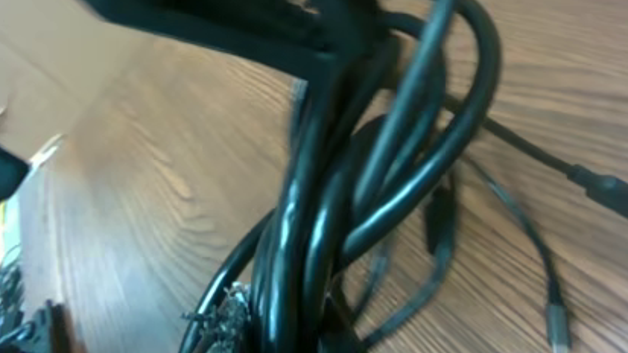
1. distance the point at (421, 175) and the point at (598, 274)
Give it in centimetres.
22.6 cm
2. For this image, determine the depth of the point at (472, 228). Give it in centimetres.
33.6 cm
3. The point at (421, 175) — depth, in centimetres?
10.5 cm
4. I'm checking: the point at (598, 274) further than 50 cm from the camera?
no
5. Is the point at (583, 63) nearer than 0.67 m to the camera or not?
yes
